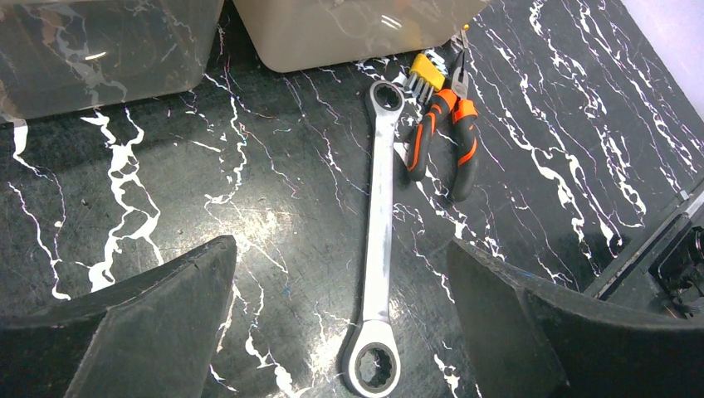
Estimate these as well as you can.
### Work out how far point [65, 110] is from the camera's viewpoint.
19.7 centimeters

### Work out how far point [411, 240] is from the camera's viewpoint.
26.8 centimeters

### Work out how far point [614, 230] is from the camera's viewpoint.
36.6 centimeters

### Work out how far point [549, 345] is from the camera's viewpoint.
7.5 centimeters

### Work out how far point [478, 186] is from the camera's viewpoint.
31.1 centimeters

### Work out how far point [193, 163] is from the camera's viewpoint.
22.4 centimeters

